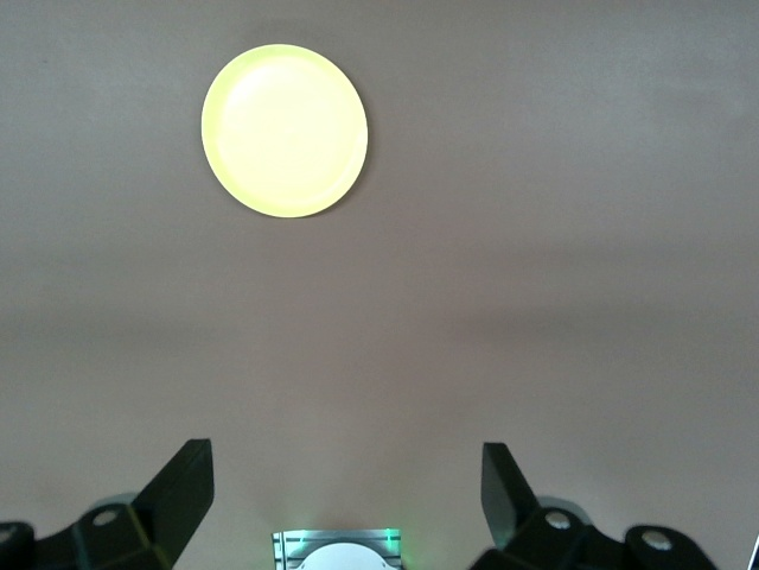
How should I move — left/right, up/down — so the gripper aims at the yellow plate at <282, 124>? In centimeters, please. Count right and up as positive. -> [-9.9, 20.2]
How much farther forward along the gripper's axis is the yellow plate at <282, 124> than the fingertips? In centimeters, please. -> 38.4
